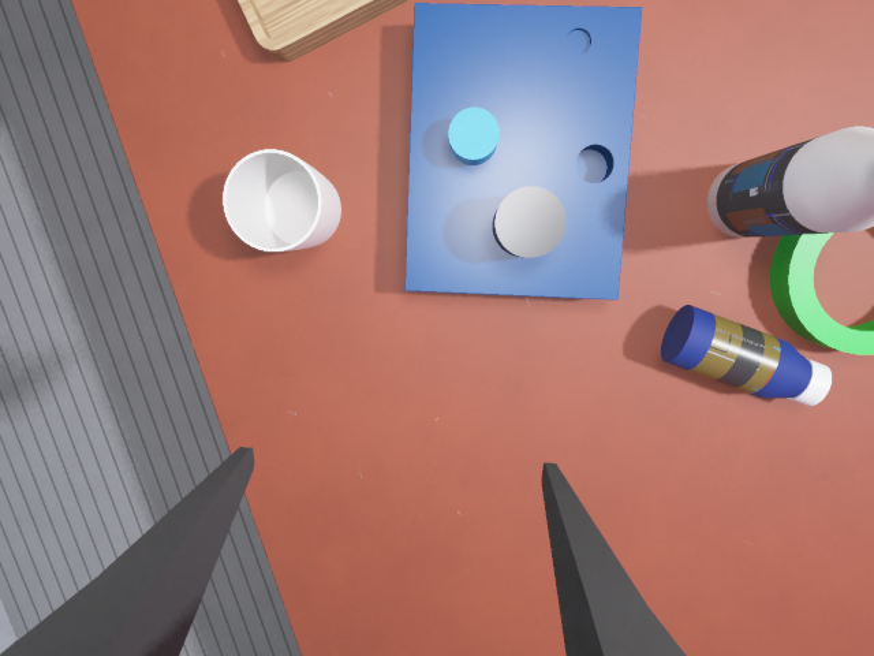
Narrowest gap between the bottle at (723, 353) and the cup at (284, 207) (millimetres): 245
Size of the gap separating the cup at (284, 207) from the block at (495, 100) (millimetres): 50
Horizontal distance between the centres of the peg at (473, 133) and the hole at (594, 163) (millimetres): 79
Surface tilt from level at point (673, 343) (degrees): 90
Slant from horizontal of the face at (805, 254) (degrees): 0
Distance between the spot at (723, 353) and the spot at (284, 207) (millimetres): 313
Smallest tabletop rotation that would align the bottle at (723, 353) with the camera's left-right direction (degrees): 20
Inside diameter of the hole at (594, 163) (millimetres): 24
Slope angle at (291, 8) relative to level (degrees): 0
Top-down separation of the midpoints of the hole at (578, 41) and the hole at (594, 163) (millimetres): 75
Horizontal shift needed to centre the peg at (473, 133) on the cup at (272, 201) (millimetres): 129
